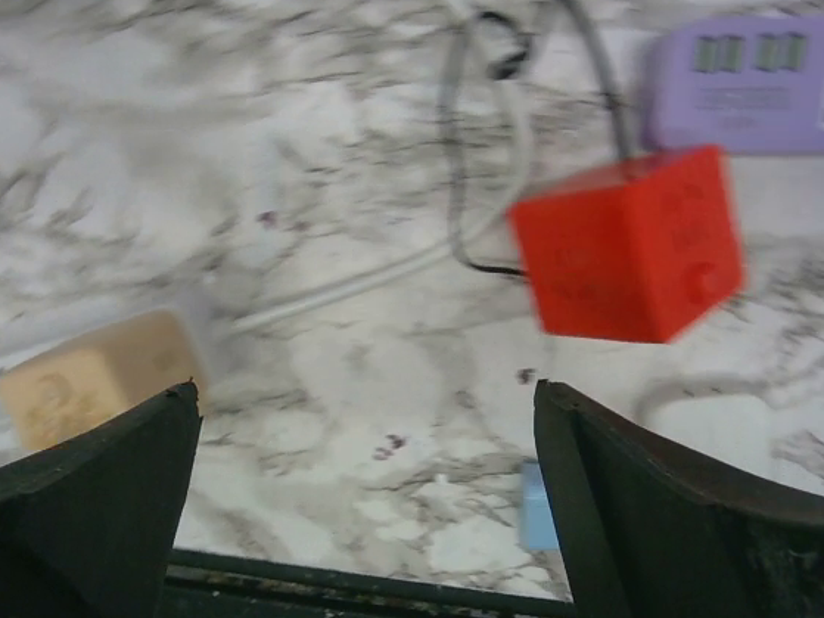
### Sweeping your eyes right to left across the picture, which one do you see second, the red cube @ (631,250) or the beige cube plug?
The beige cube plug.

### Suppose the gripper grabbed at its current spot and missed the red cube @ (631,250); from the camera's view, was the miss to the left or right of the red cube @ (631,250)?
Left.

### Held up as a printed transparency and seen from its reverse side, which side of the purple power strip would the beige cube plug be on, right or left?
Right.

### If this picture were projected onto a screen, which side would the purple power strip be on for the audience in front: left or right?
Right.

